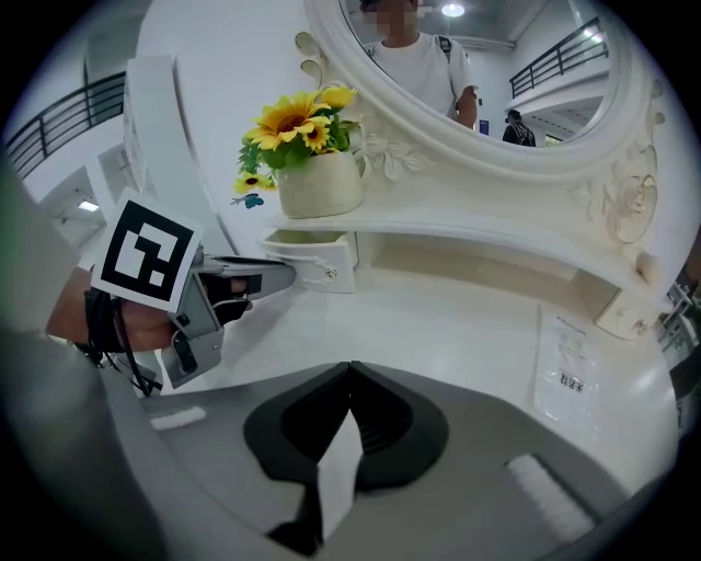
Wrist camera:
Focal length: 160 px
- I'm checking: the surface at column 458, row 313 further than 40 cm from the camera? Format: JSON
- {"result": false}
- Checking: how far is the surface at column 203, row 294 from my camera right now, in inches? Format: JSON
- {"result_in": 3.8}
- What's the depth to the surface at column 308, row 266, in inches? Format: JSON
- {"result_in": 8.2}
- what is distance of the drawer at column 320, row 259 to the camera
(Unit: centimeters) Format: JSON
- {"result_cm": 19.6}
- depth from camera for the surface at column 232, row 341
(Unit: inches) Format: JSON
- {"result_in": 7.3}
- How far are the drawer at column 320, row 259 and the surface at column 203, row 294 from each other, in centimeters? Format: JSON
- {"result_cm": 12.7}
